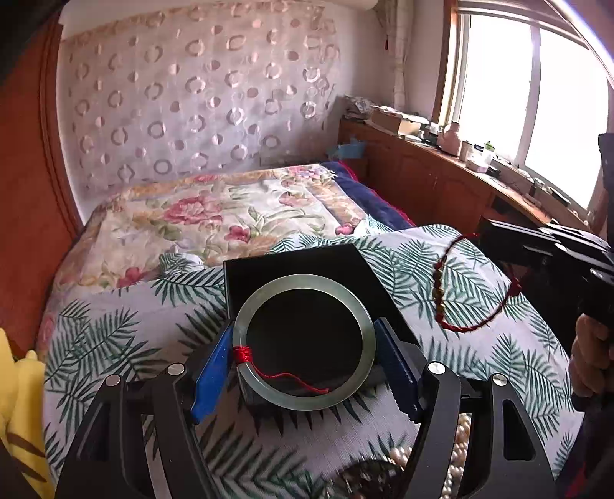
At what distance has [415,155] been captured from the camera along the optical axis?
131.9 centimetres

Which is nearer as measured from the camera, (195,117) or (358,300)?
(358,300)

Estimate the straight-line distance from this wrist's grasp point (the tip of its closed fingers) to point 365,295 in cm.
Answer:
9.8

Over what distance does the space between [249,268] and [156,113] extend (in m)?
1.849

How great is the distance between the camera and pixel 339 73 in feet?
5.151

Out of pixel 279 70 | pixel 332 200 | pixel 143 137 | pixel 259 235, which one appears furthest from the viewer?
pixel 279 70

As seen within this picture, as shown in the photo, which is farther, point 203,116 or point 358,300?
point 203,116

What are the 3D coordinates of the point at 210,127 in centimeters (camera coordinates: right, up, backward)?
(-74.7, 104.6, -151.8)

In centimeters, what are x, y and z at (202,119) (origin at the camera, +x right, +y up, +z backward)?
(-80.2, 109.0, -144.3)

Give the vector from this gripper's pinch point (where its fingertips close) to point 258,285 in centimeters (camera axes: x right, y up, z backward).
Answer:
(-4.4, 1.2, -8.7)

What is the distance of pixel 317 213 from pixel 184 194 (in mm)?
664

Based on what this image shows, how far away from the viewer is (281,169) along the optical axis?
4.224ft

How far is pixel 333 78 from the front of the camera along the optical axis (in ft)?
5.204

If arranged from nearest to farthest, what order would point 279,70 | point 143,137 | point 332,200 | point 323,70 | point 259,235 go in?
point 259,235, point 332,200, point 143,137, point 279,70, point 323,70

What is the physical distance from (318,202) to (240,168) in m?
1.166

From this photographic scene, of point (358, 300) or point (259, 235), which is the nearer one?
point (358, 300)

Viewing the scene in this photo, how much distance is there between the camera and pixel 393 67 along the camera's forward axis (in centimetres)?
140.4

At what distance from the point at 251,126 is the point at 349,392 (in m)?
1.990

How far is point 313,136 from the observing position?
6.197 feet

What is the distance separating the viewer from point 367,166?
5.760 feet

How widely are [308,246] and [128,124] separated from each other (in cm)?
173.0

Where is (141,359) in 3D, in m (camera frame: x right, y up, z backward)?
(-0.158, -0.094, -0.170)

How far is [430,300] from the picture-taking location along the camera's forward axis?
25.8 cm

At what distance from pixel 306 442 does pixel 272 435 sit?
0.086 feet

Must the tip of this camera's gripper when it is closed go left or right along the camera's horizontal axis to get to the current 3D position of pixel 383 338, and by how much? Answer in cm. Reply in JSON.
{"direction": "right", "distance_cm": 3.5}

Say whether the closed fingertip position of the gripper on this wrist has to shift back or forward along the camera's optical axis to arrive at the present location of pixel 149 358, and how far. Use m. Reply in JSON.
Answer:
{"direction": "forward", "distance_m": 0.043}

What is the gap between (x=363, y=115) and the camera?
5.553 feet
